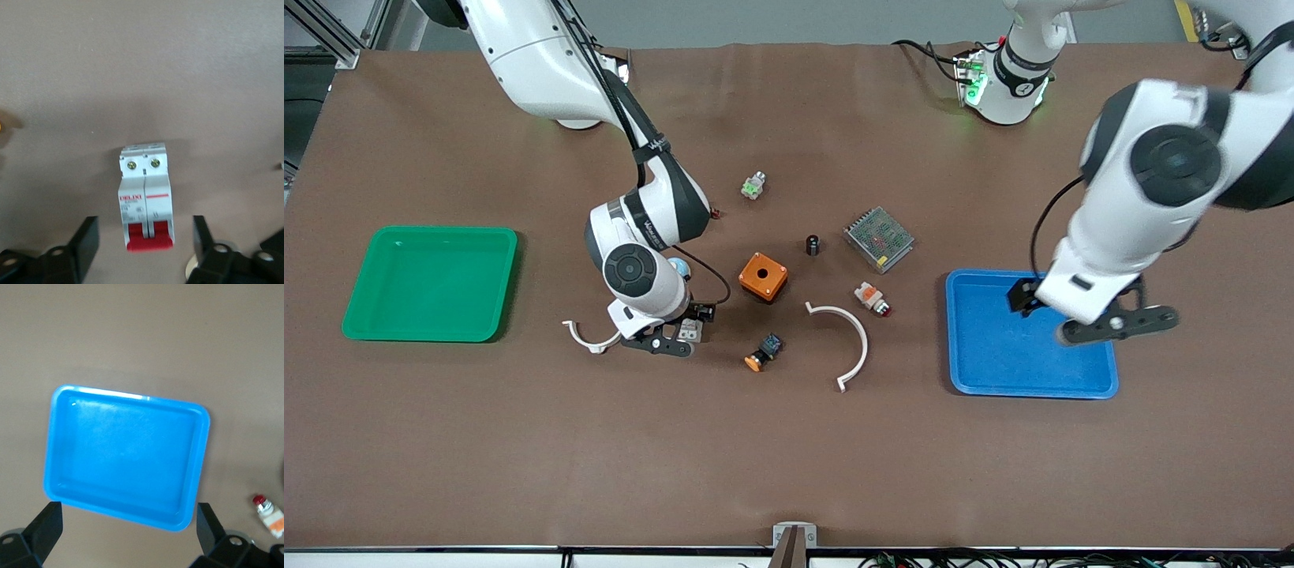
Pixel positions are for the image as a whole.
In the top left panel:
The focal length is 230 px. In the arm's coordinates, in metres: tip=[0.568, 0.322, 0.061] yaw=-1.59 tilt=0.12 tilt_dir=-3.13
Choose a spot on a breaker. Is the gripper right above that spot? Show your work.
Breaker: pixel (144, 195)
Spot straight below the gripper: (145, 225)
Gap right in the image: about 0.001 m
Gap up in the image: about 0.024 m
Image right, in the arm's axes = (cos(yaw), sin(yaw)) = (cos(-1.59), sin(-1.59)) = (-0.019, -1.000)
Image up, in the arm's axes = (-sin(yaw), cos(yaw)) = (1.000, -0.019)
Move = gap right * image right + gap up * image up = 0.001 * (-0.019, -1.000) + 0.024 * (1.000, -0.019) = (0.024, -0.001) m
Goal = tip + move = (0.568, 0.322) + (0.024, -0.001) = (0.592, 0.321) m
Distance to move = sqrt(0.024^2 + (-0.001)^2) = 0.024 m
Lined up (within 0.02 m)? 0.024 >= 0.02, so no
